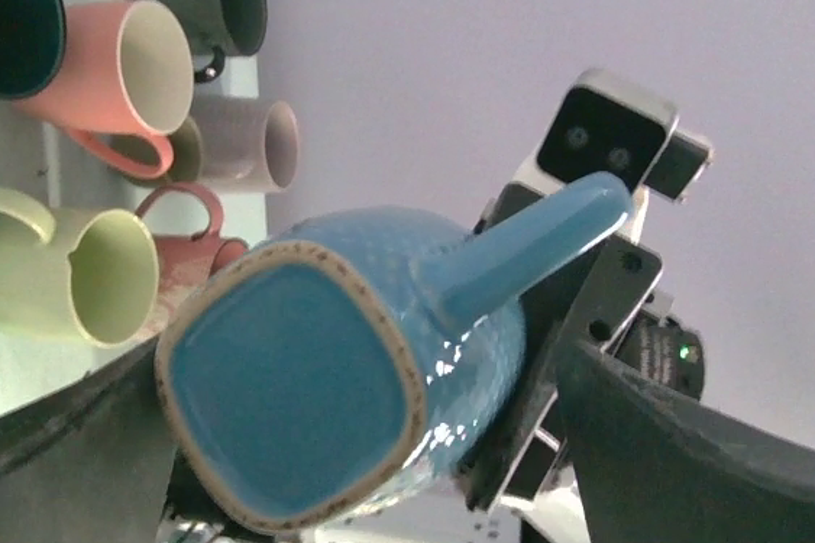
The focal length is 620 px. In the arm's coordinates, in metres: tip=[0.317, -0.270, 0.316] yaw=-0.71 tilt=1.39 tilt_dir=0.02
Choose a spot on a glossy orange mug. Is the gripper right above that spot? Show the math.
Glossy orange mug: at (119, 93)
Where the gripper would land: (378, 351)
Offset right in the picture ≈ 0.188 m (measured parallel to the ground, though from here the point appears left of the landing spot)
Offset up in the picture ≈ 0.090 m
Picture right, in the arm's axes = (cos(yaw), sin(yaw)) = (cos(-0.71), sin(-0.71)) = (0.758, -0.652)
Picture up, in the arm's axes = (-sin(yaw), cos(yaw)) = (0.652, 0.758)
Move = offset right · picture right + offset up · picture up = 0.188 · (0.758, -0.652) + 0.090 · (0.652, 0.758) = (0.201, -0.054) m
Goal = tip + move = (0.317, -0.270) + (0.201, -0.054) = (0.518, -0.324) m
Length of the move = √(0.201² + (-0.054)²) = 0.208 m
Lined up (within 0.02 m)? 0.208 ≥ 0.02, so no
